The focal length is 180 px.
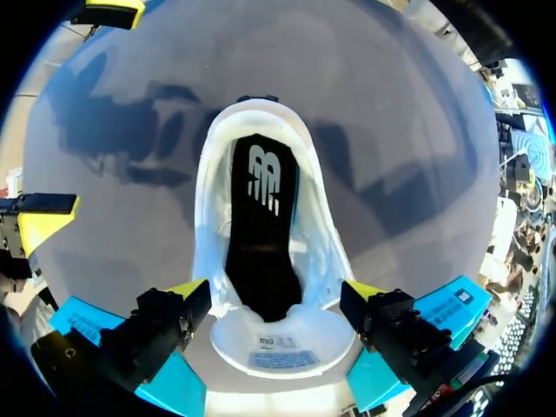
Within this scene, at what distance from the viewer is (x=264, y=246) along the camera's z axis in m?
0.172

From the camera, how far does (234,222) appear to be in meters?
0.166

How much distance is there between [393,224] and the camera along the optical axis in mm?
226

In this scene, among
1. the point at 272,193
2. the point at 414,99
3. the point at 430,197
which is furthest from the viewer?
the point at 430,197

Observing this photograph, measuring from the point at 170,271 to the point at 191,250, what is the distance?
0.170 feet

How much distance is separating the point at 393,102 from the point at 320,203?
0.685 ft

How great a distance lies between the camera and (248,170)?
15.3cm

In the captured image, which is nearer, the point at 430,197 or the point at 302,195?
the point at 302,195

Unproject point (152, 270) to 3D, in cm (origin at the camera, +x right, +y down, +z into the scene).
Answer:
(-17.8, 8.3, 21.1)

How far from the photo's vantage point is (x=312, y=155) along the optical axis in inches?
4.04

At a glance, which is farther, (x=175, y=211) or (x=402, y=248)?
(x=402, y=248)

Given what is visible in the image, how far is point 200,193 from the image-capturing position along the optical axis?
116mm

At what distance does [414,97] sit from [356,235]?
0.786 ft

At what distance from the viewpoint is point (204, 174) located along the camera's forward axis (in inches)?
4.30

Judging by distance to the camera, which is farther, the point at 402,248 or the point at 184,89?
the point at 402,248

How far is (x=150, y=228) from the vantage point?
7.72 inches

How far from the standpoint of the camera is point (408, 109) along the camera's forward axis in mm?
185

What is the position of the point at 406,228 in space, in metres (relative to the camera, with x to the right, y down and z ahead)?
(0.199, 0.023, 0.230)

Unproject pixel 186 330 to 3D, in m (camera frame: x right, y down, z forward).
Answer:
(-0.042, 0.055, 0.065)

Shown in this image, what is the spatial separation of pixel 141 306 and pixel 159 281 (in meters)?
0.203

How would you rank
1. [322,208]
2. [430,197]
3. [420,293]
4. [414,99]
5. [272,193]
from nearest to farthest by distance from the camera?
[322,208] < [272,193] < [414,99] < [430,197] < [420,293]

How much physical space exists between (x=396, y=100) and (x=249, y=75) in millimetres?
200

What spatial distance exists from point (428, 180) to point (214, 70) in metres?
0.340
